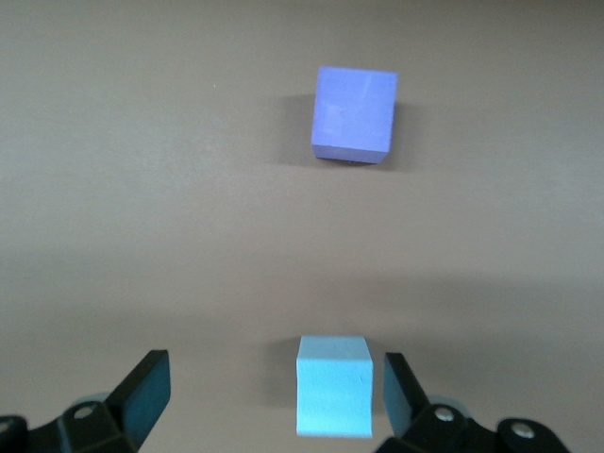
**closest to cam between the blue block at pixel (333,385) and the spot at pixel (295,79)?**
the blue block at pixel (333,385)

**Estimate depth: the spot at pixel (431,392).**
34.2 centimetres

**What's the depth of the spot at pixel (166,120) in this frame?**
34.7 centimetres

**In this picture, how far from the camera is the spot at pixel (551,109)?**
32.6 centimetres

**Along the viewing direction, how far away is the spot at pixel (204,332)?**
35.3 centimetres

